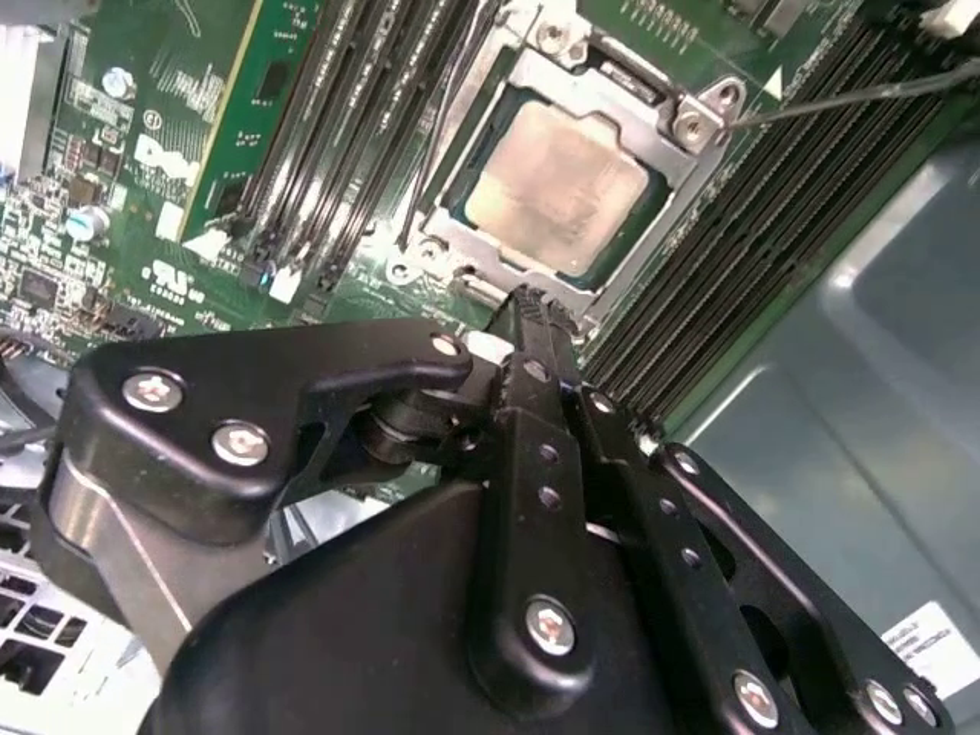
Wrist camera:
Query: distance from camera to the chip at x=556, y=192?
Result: About 17.5 cm.
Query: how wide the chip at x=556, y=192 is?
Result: About 4.3 cm.
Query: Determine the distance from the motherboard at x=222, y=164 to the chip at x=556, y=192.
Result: About 9.0 cm.
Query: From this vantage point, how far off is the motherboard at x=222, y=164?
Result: About 15.3 cm.
